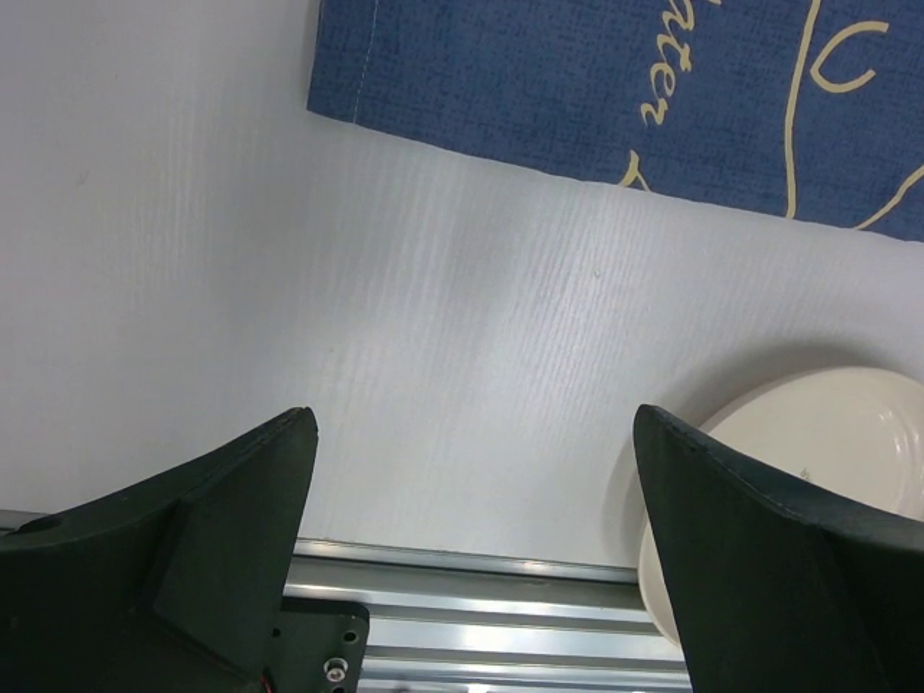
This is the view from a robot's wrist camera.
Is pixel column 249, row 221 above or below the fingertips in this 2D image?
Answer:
In the 2D image, pixel column 249, row 221 is above the fingertips.
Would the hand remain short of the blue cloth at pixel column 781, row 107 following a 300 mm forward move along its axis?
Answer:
no
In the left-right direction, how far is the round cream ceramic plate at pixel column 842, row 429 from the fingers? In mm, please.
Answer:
Probably 209 mm right.
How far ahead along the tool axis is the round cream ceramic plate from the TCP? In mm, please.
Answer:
Something like 89 mm.
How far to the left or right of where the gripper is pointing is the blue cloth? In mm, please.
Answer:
That's 139 mm right.
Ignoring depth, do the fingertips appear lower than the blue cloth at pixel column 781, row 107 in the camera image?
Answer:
Yes.
